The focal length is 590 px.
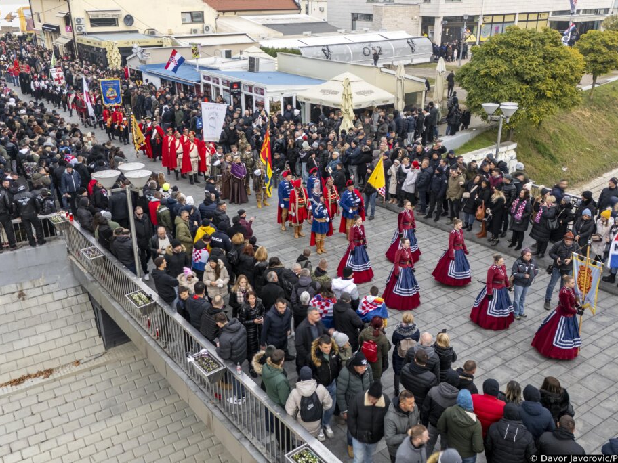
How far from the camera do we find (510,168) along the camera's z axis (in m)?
26.2

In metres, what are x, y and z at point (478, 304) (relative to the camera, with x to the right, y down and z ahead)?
(3.24, 1.41, 11.25)

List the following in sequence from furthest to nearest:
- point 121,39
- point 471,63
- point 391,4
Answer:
1. point 391,4
2. point 121,39
3. point 471,63

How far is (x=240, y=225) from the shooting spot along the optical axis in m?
12.6

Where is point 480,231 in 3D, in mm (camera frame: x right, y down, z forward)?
(4504, -9, 15499)

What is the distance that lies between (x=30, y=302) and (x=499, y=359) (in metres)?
10.9

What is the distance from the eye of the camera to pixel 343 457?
317 inches

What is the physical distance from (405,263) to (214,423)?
4701mm

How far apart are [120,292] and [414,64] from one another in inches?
1452

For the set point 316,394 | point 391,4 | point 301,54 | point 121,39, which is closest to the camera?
point 316,394

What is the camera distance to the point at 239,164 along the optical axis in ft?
56.4

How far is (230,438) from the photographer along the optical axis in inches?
346

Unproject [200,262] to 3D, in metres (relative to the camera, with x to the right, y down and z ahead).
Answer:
(-2.22, 0.63, 11.94)

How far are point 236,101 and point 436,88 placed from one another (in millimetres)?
9199

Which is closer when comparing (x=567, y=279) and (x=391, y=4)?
(x=567, y=279)

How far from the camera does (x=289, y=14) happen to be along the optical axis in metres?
61.0

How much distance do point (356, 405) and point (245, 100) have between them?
22.1 metres

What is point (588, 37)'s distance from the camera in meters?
35.0

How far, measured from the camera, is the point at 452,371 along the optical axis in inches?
291

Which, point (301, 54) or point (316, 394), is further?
point (301, 54)

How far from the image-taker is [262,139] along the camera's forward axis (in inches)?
821

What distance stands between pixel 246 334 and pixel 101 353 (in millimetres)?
7243

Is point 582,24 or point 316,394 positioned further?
point 582,24
